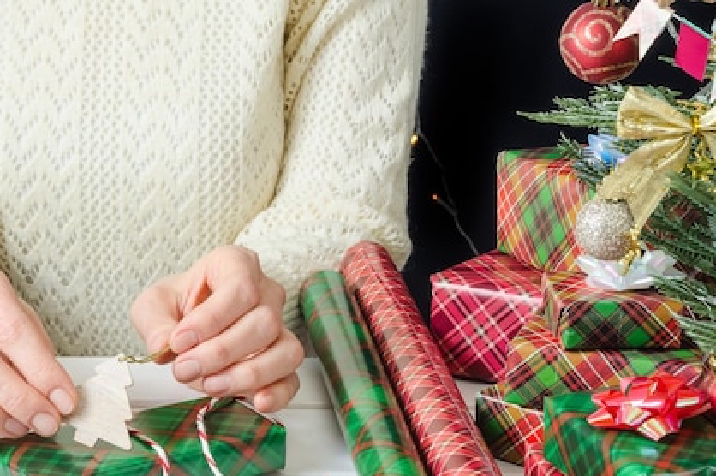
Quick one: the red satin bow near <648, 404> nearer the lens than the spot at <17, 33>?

yes

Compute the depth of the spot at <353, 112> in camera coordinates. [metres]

About 1.6 meters from the camera.

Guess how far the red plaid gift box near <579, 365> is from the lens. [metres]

I'd say 1.2 meters.

